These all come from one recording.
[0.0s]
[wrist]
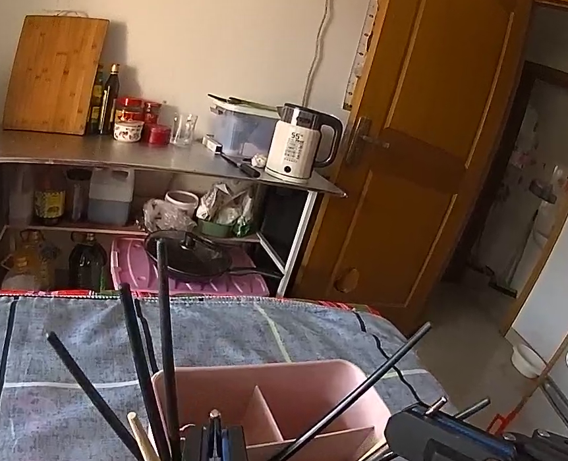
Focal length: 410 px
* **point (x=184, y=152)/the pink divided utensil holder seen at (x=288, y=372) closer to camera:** the pink divided utensil holder seen at (x=288, y=372)
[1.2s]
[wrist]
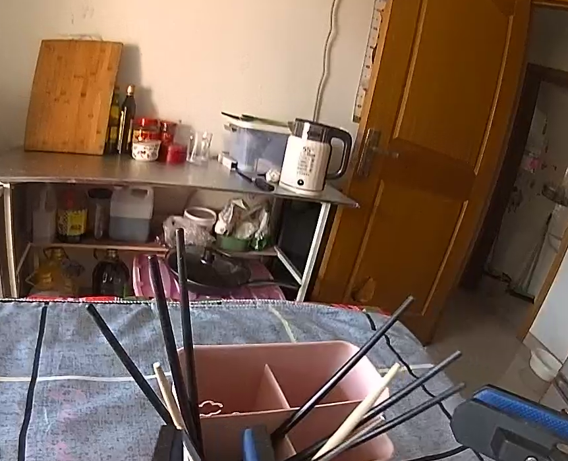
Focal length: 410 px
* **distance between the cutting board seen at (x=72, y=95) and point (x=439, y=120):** 5 ft
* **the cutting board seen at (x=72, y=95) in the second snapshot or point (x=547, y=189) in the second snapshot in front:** the cutting board seen at (x=72, y=95) in the second snapshot
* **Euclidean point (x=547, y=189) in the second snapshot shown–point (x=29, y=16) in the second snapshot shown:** 13 ft
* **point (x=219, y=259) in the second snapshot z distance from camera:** 5 ft
